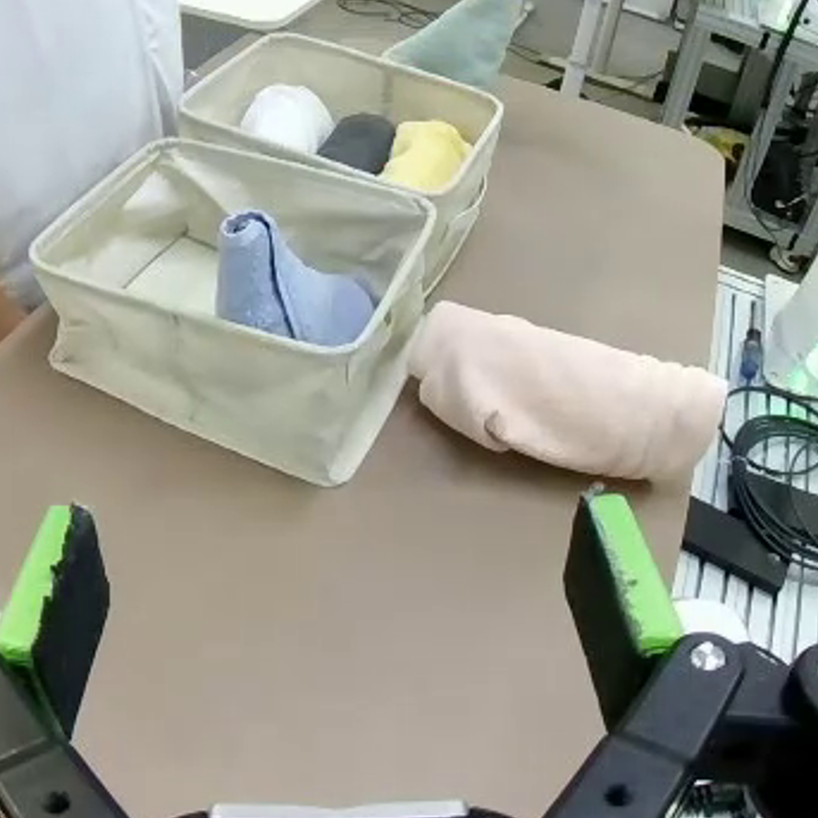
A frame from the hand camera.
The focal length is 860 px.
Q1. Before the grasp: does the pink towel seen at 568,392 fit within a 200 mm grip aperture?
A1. yes

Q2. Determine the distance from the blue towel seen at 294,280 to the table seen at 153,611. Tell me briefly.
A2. It comes to 256 mm.

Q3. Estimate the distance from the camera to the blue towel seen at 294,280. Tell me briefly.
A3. Estimated at 628 mm.

